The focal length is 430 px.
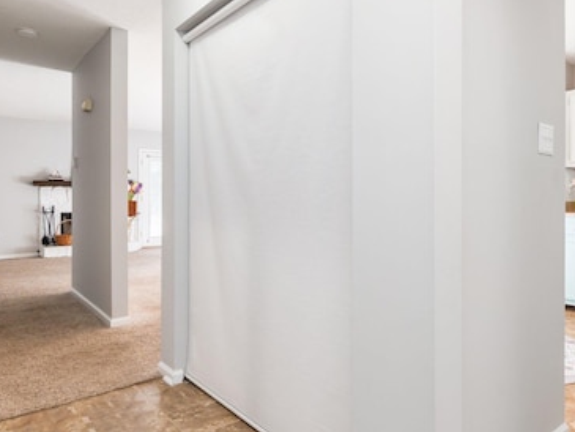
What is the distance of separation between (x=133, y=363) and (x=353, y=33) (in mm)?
2609

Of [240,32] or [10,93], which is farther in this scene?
[10,93]

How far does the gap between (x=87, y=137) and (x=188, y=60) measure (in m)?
2.42

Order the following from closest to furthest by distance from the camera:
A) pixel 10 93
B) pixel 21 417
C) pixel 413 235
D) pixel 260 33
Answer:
pixel 413 235 → pixel 260 33 → pixel 21 417 → pixel 10 93

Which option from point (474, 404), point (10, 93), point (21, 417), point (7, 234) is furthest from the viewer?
point (7, 234)

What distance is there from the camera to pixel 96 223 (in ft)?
14.5

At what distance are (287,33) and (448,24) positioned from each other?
874 mm

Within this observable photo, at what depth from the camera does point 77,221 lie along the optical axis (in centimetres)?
506

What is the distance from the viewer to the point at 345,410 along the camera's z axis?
1.54 m

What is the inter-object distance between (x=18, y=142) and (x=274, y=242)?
8.46 metres

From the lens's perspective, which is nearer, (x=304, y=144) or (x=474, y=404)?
(x=474, y=404)

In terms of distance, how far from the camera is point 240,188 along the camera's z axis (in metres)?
2.17

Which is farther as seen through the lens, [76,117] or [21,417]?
[76,117]

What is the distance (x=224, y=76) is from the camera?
2285 mm

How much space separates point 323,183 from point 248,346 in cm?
96

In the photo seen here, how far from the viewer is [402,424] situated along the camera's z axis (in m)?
1.18

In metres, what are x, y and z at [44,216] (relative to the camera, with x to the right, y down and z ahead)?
(-4.41, 0.00, 8.96)

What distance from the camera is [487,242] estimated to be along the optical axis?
1368 millimetres

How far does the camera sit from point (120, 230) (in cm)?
406

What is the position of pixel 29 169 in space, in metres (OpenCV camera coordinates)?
(-4.65, -0.88, 8.89)

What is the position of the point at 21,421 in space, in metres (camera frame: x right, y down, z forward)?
(-1.25, 0.99, 2.35)

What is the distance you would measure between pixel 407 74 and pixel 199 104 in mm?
1649

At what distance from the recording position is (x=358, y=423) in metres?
1.34
